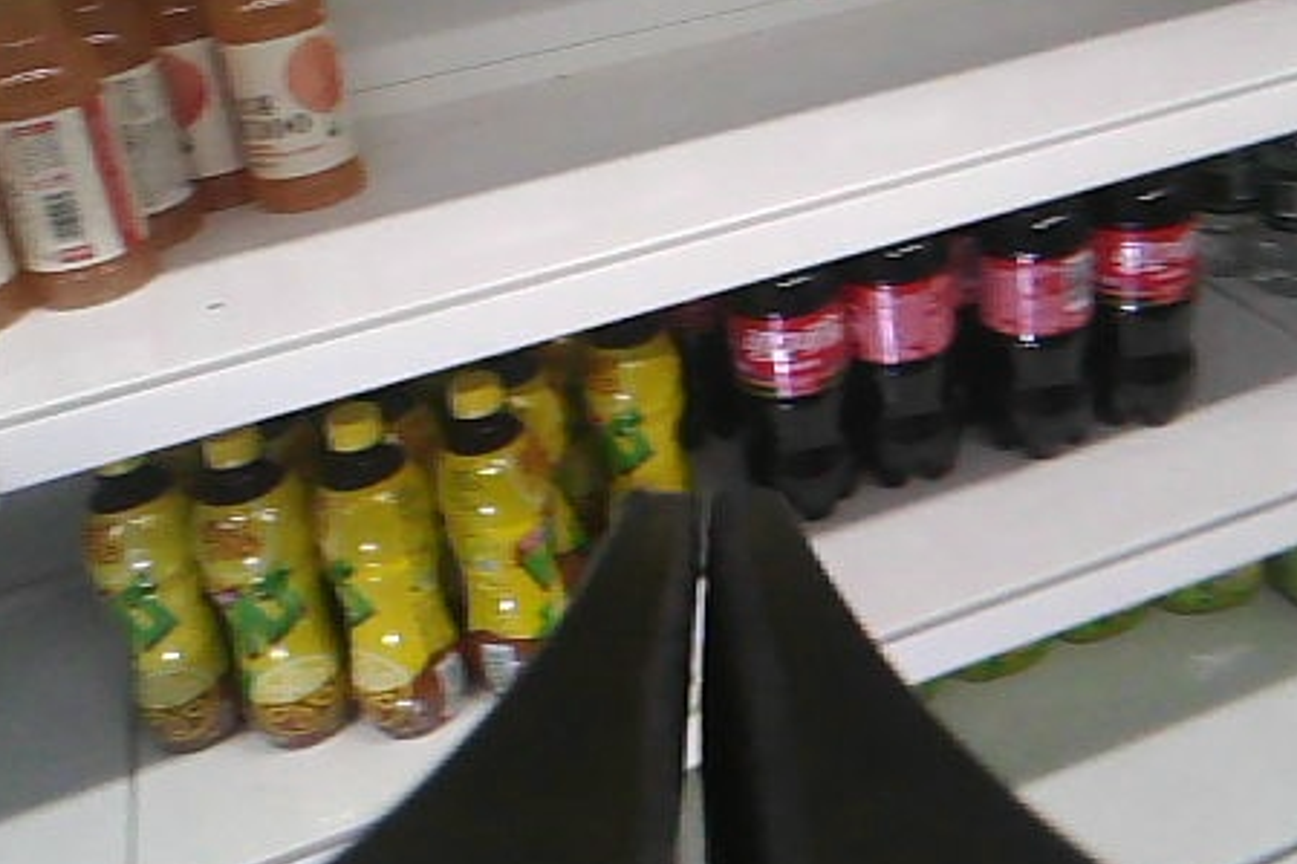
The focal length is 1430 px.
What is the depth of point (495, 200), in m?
0.824
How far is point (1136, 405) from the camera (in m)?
1.034
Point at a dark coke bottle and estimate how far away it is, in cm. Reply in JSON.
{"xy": [784, 325], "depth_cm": 93.7}
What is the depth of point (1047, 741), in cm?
112.8
